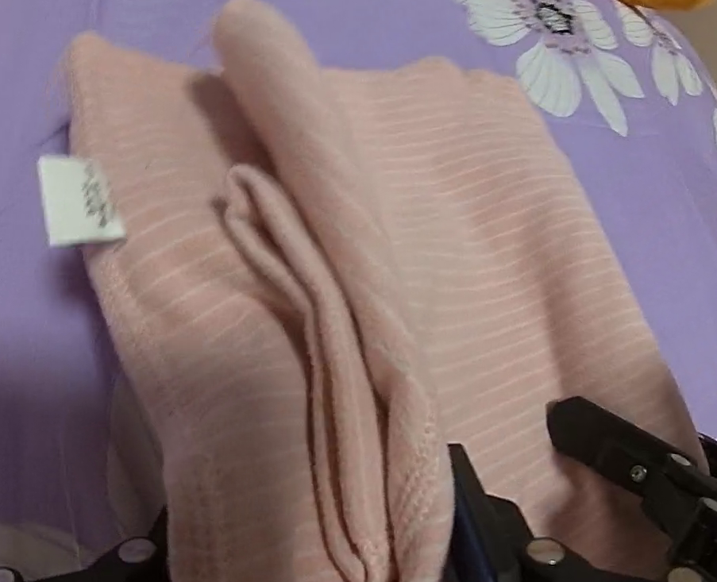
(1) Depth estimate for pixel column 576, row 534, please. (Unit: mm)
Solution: 131
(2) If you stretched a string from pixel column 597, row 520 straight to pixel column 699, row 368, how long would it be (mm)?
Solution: 202
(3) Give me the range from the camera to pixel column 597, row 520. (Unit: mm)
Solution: 131
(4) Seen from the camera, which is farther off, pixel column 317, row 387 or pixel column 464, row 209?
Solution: pixel column 464, row 209
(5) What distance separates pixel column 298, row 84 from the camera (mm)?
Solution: 106
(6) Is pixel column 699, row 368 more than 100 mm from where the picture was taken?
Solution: yes
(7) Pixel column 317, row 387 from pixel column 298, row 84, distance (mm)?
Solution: 68
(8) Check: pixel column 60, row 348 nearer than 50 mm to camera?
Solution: no
